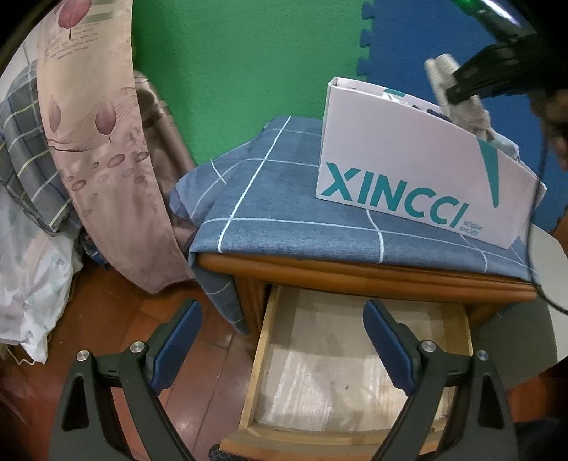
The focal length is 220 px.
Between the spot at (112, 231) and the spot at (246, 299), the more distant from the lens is the spot at (112, 231).
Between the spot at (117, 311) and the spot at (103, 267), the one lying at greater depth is the spot at (103, 267).
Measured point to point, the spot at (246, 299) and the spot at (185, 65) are 60 centimetres apart.
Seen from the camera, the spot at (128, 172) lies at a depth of 42 centimetres.
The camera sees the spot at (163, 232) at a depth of 51 centimetres.
